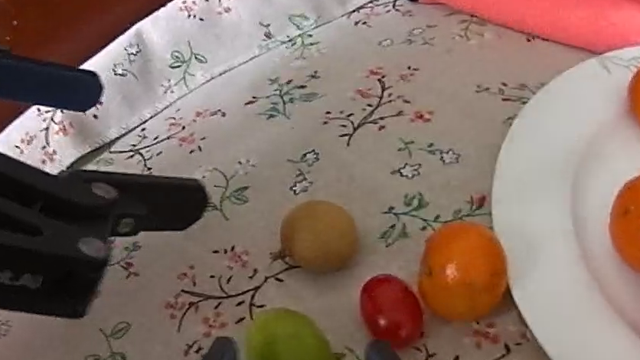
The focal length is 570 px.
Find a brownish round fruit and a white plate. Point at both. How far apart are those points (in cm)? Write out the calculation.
Brownish round fruit: at (319, 235), depth ~ 20.4 cm
White plate: at (551, 178), depth ~ 20.3 cm
Difference in the image plane ~ 9.2 cm
Depth difference = 20.4 - 20.3 = 0.1 cm
Straight-line distance = sqrt(difference in the image plane**2 + depth difference**2) = sqrt(9.2**2 + 0.1**2) = 9.2 cm
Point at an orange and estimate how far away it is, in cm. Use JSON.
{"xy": [461, 271], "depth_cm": 17.1}
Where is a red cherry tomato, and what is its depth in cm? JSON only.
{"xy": [390, 309], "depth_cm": 18.1}
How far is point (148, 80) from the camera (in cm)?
32.5
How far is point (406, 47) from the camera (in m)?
0.300
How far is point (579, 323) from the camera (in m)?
0.162
